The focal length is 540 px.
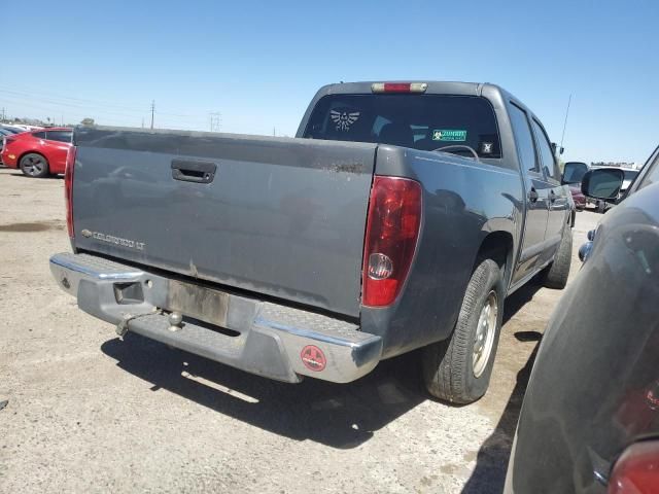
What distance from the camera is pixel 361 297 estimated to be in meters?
2.31

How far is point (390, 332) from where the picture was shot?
236 cm

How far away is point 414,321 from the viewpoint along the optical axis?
8.18 ft

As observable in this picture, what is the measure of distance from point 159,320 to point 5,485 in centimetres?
99

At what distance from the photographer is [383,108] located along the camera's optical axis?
4312mm

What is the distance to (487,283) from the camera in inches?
124

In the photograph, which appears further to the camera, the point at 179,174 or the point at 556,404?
the point at 179,174

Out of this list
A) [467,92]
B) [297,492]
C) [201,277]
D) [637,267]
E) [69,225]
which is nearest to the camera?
[637,267]

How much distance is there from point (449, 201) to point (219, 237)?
112 centimetres

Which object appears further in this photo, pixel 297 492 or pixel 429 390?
pixel 429 390

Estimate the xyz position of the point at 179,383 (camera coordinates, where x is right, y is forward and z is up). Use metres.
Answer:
(-0.94, 3.38, -0.86)

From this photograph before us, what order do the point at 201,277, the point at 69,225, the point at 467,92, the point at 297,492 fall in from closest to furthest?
the point at 297,492 < the point at 201,277 < the point at 69,225 < the point at 467,92

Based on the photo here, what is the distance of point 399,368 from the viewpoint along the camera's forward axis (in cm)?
390

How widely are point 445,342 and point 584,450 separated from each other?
1.92 m

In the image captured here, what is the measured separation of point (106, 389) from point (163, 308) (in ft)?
2.25

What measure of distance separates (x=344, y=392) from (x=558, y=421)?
2.30 m

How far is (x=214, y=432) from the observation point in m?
2.82

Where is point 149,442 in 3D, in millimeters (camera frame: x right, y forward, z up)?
(-896, 2686, -973)

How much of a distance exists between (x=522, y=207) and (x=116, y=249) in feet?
8.75

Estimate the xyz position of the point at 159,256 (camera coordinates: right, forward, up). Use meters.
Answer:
(-0.93, 2.93, -0.05)

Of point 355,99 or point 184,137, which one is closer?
point 184,137

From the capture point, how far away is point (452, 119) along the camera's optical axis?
160 inches

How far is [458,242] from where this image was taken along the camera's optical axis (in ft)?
8.75
